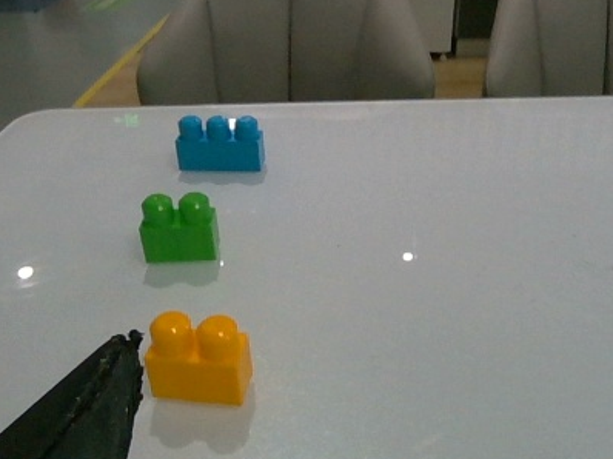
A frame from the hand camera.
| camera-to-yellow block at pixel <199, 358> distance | 401 mm |
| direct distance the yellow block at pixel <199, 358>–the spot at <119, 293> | 163 mm |
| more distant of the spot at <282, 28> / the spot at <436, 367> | the spot at <282, 28> |
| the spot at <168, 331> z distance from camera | 394 mm |
